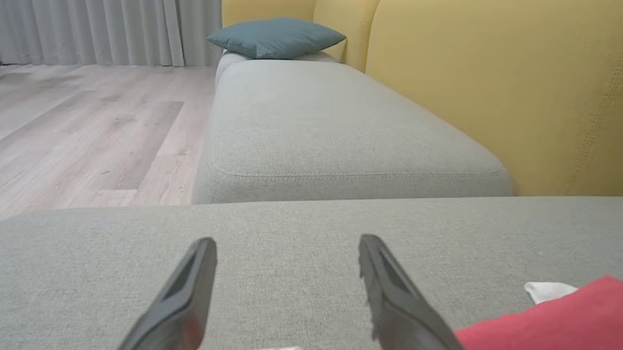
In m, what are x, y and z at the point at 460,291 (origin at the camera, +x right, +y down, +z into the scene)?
(0.115, 0.091, 0.279)

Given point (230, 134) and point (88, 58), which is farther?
point (88, 58)

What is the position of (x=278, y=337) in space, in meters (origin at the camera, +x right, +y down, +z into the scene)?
(-0.021, 0.106, 0.227)

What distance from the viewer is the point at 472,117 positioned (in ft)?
2.827

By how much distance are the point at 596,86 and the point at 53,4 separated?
3.998 m

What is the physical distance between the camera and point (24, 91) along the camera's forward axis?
2.367 meters

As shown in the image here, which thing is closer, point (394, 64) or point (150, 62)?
point (394, 64)

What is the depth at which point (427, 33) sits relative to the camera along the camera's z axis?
110.6 cm

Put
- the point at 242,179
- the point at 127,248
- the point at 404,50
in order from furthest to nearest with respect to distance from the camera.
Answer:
1. the point at 404,50
2. the point at 242,179
3. the point at 127,248

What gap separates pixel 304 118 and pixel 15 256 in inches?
21.64

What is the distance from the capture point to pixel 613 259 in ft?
1.093

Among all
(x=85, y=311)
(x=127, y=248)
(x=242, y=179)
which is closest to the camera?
(x=85, y=311)

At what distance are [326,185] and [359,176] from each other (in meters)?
0.057

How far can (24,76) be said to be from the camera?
2.802 metres

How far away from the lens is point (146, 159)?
1441 millimetres

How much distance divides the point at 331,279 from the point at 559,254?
0.215 m

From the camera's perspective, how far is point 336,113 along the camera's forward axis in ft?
2.594

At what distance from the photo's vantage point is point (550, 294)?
27.8 cm

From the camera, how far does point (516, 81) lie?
738 millimetres

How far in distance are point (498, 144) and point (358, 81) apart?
54.2 centimetres

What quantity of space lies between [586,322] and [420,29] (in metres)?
1.096

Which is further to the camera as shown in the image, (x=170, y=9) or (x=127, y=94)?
(x=170, y=9)

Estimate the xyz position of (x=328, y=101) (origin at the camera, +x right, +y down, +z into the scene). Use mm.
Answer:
(39, -174, 897)
